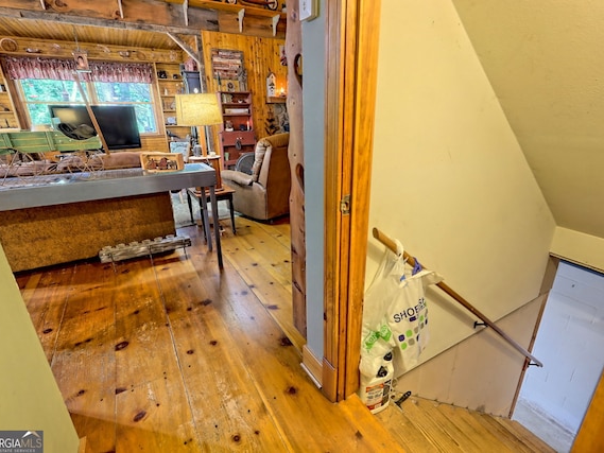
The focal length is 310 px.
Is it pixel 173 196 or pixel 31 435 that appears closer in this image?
pixel 31 435

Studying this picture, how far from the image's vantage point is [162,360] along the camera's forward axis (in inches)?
63.1

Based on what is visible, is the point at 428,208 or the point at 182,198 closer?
the point at 428,208

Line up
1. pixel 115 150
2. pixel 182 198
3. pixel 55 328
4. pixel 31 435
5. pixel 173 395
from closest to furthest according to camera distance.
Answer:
pixel 31 435
pixel 173 395
pixel 55 328
pixel 182 198
pixel 115 150

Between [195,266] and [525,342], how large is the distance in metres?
3.16

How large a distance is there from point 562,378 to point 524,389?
0.61m

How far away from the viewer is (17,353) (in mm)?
850

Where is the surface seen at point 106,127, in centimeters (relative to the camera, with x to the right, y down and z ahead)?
(-413, -210, 672)

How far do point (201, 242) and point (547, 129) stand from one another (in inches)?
110

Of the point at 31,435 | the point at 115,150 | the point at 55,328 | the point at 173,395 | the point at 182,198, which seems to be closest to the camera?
the point at 31,435

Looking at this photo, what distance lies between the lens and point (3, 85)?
20.2 ft

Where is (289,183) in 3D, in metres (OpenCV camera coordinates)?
(-0.14, -0.51, 3.58)

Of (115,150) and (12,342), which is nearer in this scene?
(12,342)

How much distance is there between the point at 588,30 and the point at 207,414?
1.96m

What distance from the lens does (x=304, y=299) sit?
64.9 inches

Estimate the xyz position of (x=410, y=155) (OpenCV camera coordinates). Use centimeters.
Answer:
(45, -30, 126)

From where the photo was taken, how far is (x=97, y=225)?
8.49ft

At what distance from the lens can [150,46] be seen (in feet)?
22.7

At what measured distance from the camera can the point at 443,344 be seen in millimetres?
1955

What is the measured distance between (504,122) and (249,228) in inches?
103

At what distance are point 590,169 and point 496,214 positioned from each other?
474 mm

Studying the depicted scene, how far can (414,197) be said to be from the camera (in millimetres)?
1360

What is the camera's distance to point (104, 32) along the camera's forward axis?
233 inches
